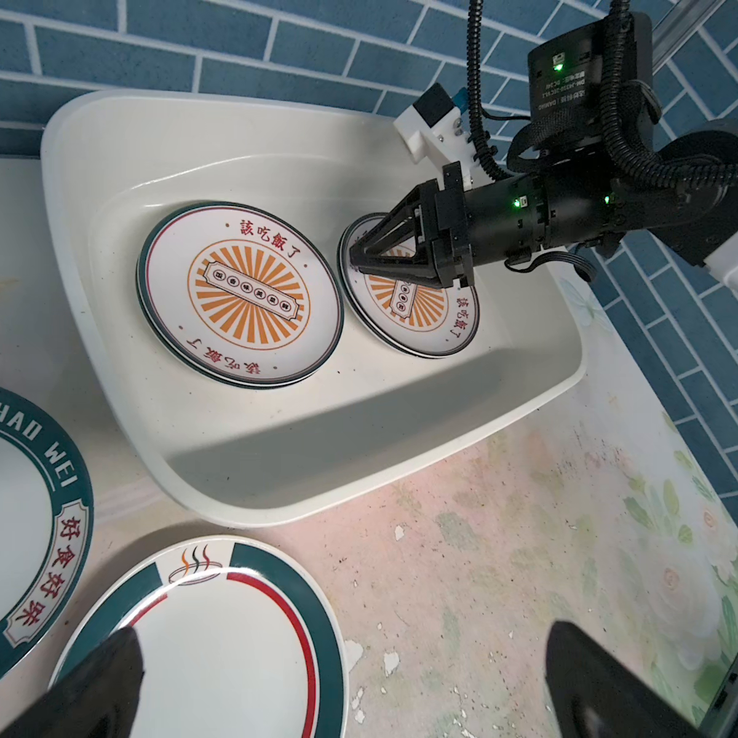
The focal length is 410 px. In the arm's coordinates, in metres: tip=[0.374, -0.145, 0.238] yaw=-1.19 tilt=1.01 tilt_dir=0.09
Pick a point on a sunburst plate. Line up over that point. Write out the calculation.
Sunburst plate: pixel (432, 326)
Going straight down, the gripper lands at: (197, 638)
Offset right in the picture ≈ 0.207 m
Offset up in the picture ≈ 0.282 m
Picture right, in the arm's axes = (cos(yaw), sin(yaw)) = (cos(-1.19), sin(-1.19)) = (0.372, -0.928)
Picture up, in the arm's axes = (-sin(yaw), cos(yaw)) = (0.928, 0.372)
Move = offset right · picture right + offset up · picture up = 0.207 · (0.372, -0.928) + 0.282 · (0.928, 0.372) = (0.339, -0.087) m
Goal = tip + move = (0.374, -0.145) + (0.339, -0.087) = (0.713, -0.232) m
Length of the move = √(0.339² + (-0.087)²) = 0.350 m
Lined up before moving (within 0.02 m)? 0.350 ≥ 0.02, so no
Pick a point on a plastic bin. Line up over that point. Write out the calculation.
Plastic bin: pixel (343, 441)
Going straight down, the gripper lands at: (197, 638)
Offset right in the picture ≈ 0.105 m
Offset up in the picture ≈ 0.144 m
Picture right, in the arm's axes = (cos(yaw), sin(yaw)) = (cos(-1.19), sin(-1.19)) = (0.372, -0.928)
Picture up, in the arm's axes = (-sin(yaw), cos(yaw)) = (0.928, 0.372)
Move = offset right · picture right + offset up · picture up = 0.105 · (0.372, -0.928) + 0.144 · (0.928, 0.372) = (0.173, -0.044) m
Goal = tip + move = (0.374, -0.145) + (0.173, -0.044) = (0.547, -0.189) m
Length of the move = √(0.173² + (-0.044)²) = 0.179 m
Lined up before moving (within 0.02 m)? 0.179 ≥ 0.02, so no
